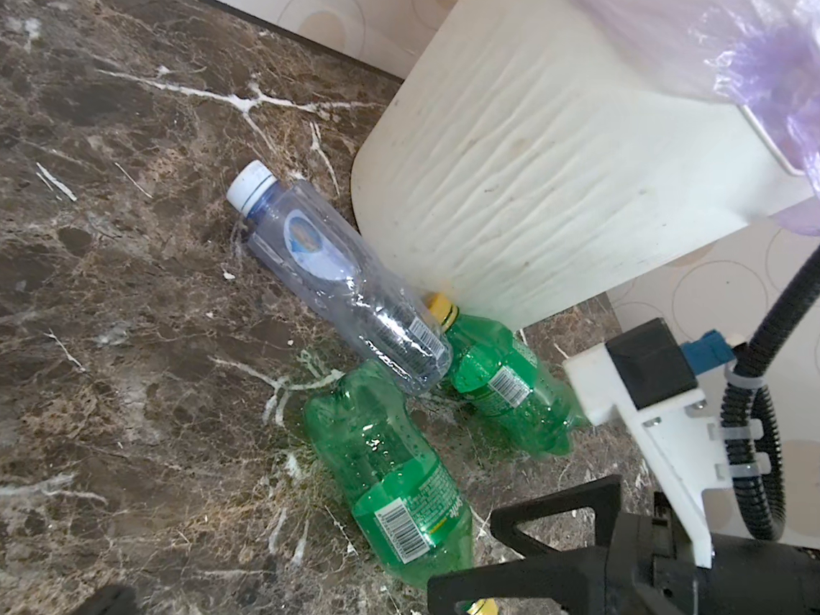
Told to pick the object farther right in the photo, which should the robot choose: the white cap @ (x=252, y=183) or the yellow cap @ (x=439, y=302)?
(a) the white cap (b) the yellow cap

b

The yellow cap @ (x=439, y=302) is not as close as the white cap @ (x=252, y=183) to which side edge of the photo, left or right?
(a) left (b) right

a

